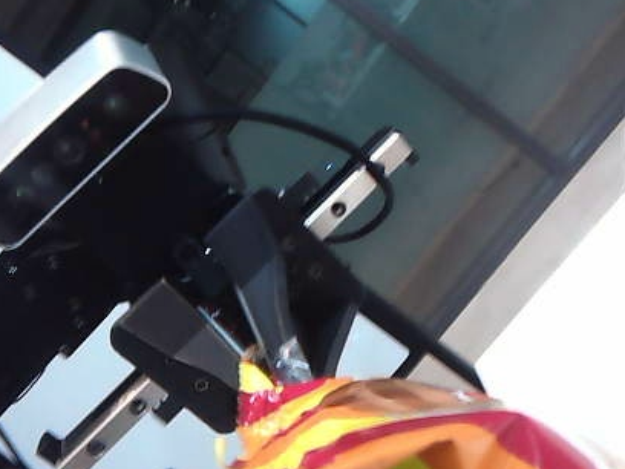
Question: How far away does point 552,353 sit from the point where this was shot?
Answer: 59.4 centimetres

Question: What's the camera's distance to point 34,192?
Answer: 22.2 centimetres

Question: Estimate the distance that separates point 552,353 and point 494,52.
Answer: 233.4 centimetres

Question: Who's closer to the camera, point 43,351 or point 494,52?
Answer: point 43,351

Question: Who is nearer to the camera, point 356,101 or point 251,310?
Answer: point 251,310

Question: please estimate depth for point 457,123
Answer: 279.6 centimetres

